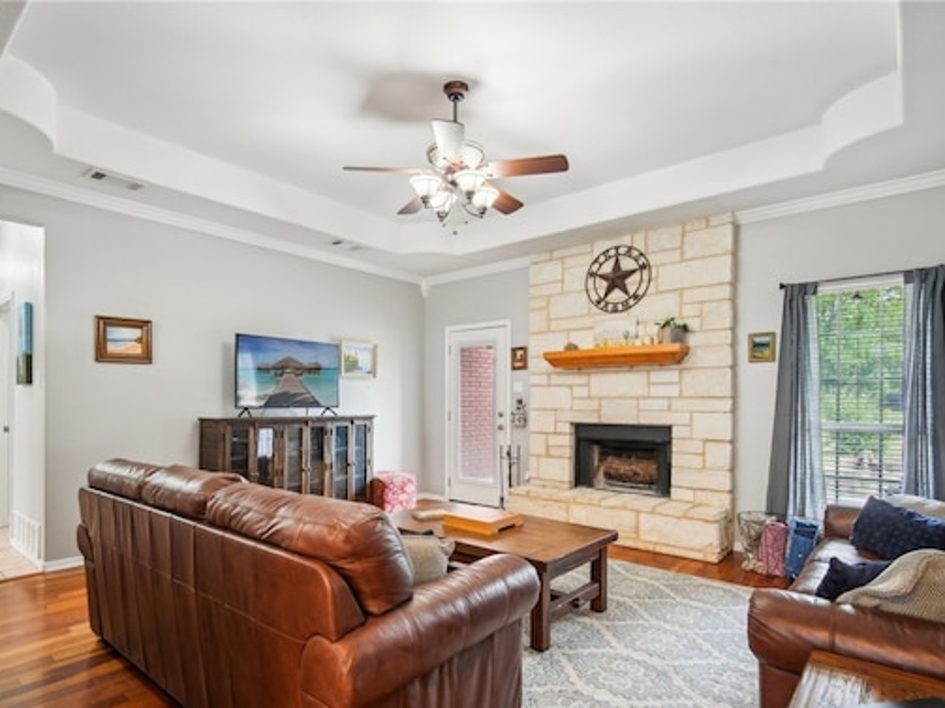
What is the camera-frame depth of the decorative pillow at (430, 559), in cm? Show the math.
Edges: (403, 545), (454, 545)
Actual size parallel to the image plane ≈ 18.3 cm
Apparent size = 454 - 403 = 51 px
Focal length ≈ 560 px
Distance = focal length · actual size / apparent size = 560 · 18.3 / 51 = 200.9 cm
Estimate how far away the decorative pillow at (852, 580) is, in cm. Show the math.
Edges: (815, 595), (889, 562)
Actual size parallel to the image plane ≈ 27.0 cm
Apparent size = √((889 - 815)² + (595 - 562)²) = 81 px
Distance = focal length · actual size / apparent size = 560 · 27.0 / 81 = 186.7 cm
